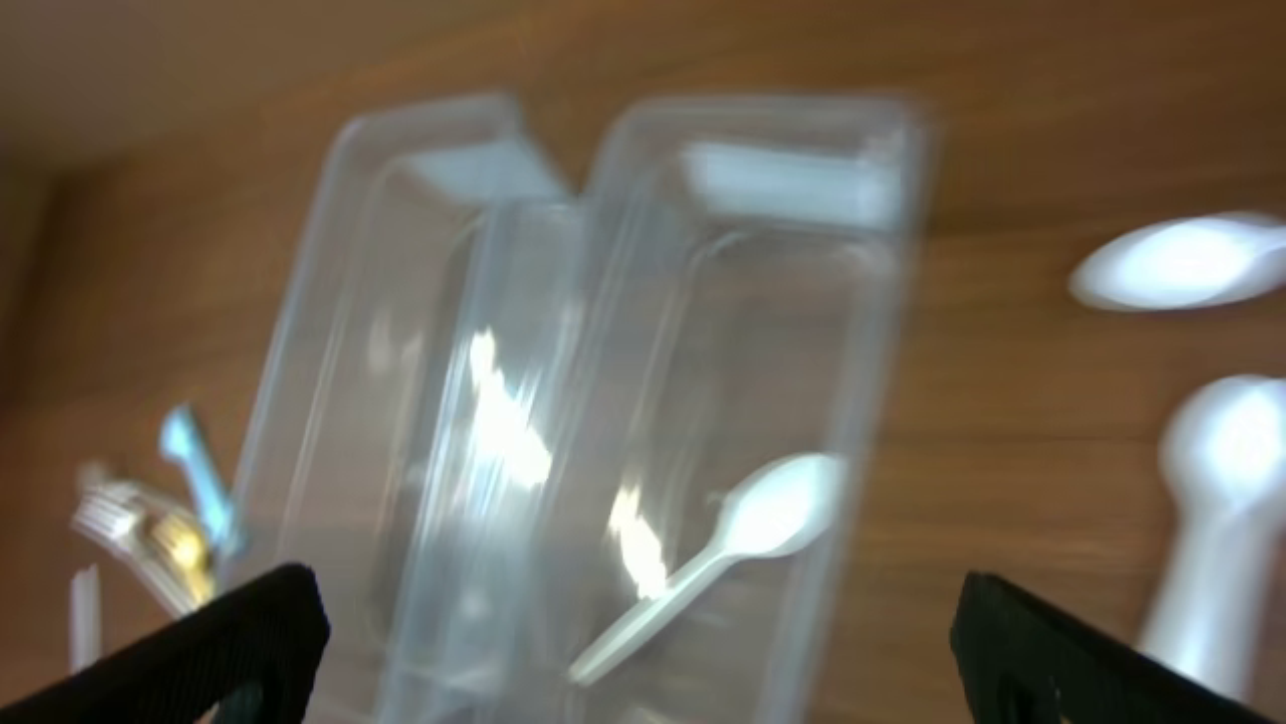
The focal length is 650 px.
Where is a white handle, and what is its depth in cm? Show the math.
Pixel: (654, 612)
Edge pixels: (573, 681), (721, 554)
Apparent size = √((721 − 573)² + (681 − 554)²) = 195 px
Real size ≈ 10.3 cm
Depth = focal length × real size / apparent size = 650 × 10.3 / 195 = 34.3 cm
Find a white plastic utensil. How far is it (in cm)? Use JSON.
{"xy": [778, 509], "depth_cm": 31.3}
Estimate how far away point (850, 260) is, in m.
0.33
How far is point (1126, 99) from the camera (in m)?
0.30
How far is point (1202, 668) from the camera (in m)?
0.24
